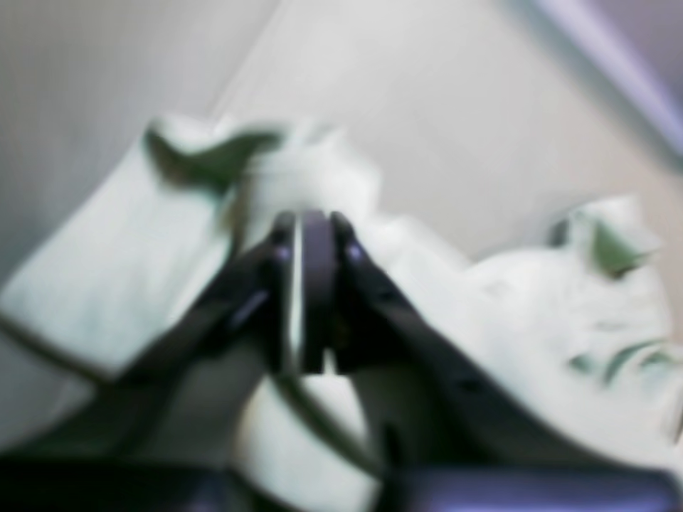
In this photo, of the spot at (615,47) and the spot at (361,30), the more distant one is the spot at (615,47).
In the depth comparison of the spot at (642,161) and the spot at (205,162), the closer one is the spot at (205,162).
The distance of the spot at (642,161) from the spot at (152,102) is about 47.0 cm.
